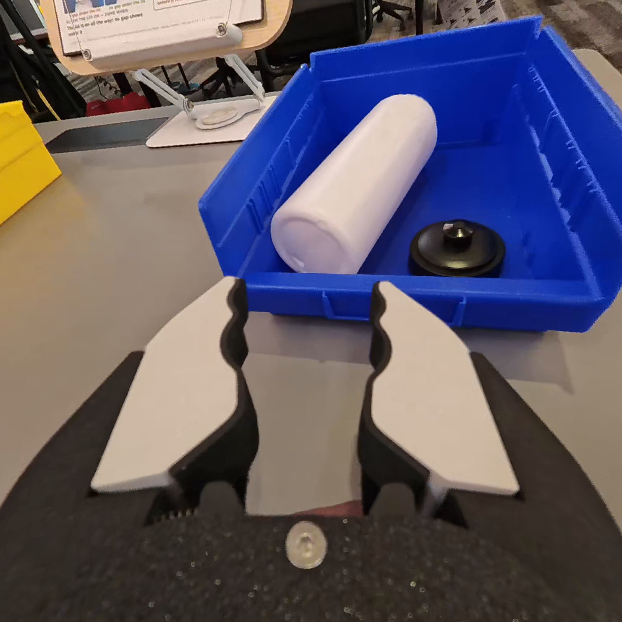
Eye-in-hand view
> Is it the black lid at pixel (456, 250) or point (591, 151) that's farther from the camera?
black lid at pixel (456, 250)
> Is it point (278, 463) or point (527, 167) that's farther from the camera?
point (527, 167)
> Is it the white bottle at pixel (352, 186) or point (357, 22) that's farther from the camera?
point (357, 22)
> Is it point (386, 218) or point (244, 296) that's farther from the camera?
point (386, 218)
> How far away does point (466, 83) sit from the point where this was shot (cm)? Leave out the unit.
33.9
